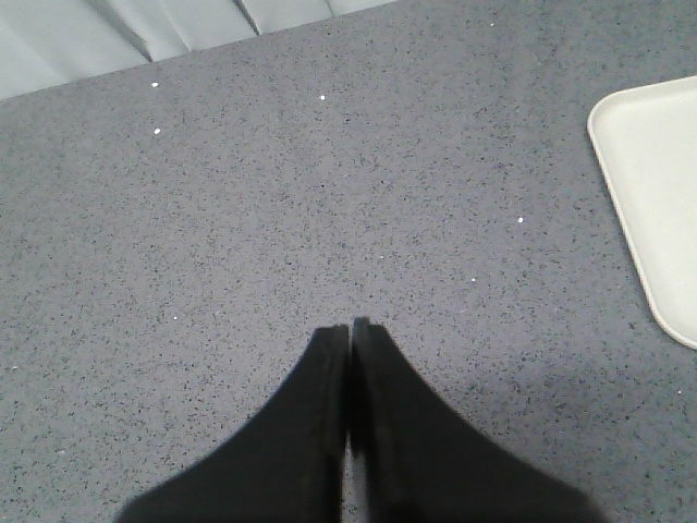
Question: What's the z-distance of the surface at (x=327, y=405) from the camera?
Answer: Approx. 8.4 cm.

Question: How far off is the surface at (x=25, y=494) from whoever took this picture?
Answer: Approx. 41.6 cm.

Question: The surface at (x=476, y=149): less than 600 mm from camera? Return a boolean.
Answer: True

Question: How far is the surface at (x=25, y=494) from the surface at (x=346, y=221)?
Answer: Approx. 33.1 cm.

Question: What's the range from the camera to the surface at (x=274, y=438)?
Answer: Approx. 7.4 cm.

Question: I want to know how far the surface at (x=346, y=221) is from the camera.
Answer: Approx. 46.4 cm.

